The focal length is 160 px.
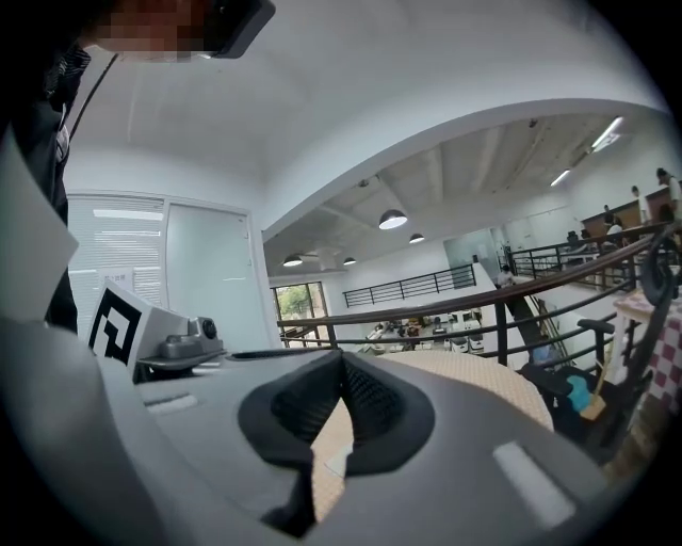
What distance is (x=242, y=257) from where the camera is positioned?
177.3cm

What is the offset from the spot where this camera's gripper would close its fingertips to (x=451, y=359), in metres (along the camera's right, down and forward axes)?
(0.572, 0.413, 0.568)

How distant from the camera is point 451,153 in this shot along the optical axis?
312.3 centimetres

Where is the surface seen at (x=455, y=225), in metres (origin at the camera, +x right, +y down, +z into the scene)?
(4.781, -1.896, 5.834)

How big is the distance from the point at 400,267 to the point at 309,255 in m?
4.327

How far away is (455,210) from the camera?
5728 millimetres

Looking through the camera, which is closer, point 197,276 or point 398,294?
point 197,276

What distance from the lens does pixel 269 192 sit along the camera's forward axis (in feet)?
6.767

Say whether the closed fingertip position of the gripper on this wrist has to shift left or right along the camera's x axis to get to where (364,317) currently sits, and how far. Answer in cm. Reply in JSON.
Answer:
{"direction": "right", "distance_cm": 19.9}

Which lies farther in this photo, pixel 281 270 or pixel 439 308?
pixel 281 270

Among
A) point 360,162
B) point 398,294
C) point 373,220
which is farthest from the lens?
point 398,294

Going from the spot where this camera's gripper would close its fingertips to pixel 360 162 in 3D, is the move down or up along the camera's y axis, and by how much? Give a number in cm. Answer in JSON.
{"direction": "up", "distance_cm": 99.3}

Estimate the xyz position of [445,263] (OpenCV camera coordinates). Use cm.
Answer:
(449.9, -27.8, 626.7)

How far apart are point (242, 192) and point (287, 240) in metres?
3.662

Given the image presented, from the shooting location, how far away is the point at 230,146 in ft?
5.681

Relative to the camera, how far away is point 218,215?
1589 millimetres

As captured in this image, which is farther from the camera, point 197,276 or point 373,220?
point 373,220

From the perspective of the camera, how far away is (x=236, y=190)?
70.16 inches

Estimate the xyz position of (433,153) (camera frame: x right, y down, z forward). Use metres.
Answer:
(2.249, -2.914, 3.136)

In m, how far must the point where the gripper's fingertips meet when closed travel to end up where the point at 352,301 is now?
8.652

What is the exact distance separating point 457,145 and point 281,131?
4013mm

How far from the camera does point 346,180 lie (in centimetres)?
144.2

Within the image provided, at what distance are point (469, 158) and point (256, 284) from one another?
590.7 cm

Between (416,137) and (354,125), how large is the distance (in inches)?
27.63

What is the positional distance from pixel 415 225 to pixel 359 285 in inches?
158.61

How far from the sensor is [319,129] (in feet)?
5.174

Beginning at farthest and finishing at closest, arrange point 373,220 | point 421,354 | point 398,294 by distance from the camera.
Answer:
1. point 398,294
2. point 373,220
3. point 421,354
